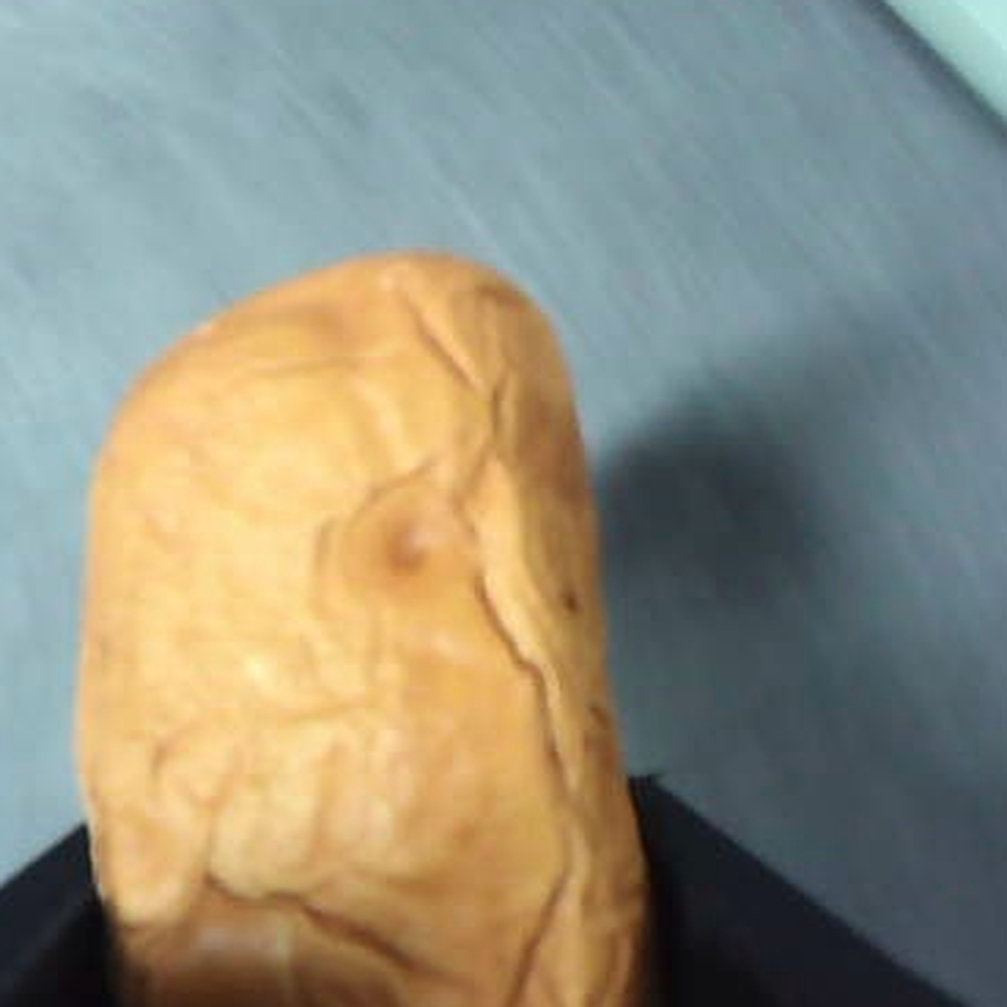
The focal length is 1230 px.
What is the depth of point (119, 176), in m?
0.222
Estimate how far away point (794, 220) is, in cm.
19.8
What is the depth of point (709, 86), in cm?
20.4
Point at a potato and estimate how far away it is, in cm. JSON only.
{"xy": [366, 728], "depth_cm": 9.1}
